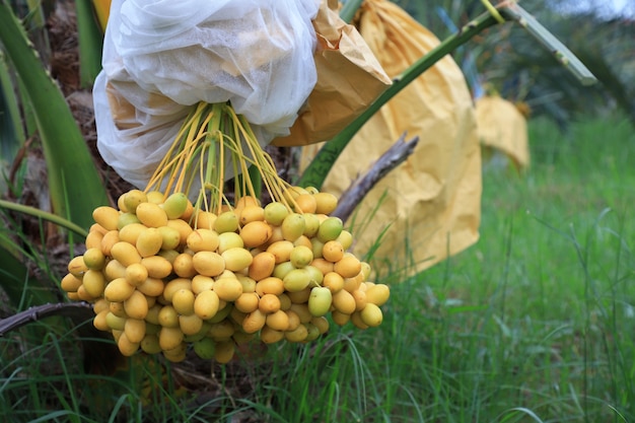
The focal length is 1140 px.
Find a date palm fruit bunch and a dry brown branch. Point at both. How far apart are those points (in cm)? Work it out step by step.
Date palm fruit bunch: at (219, 254), depth ~ 145.1 cm
Dry brown branch: at (374, 175), depth ~ 207.4 cm
Offset in the image plane ~ 25.8 cm
Depth offset = 207.4 - 145.1 = 62.3 cm
Straight-line distance = sqrt(offset in the image plane**2 + depth offset**2) = sqrt(25.8**2 + 62.3**2) = 67.4 cm
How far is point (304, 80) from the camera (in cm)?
159.4
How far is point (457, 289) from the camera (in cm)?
290.0
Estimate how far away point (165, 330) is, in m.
1.476
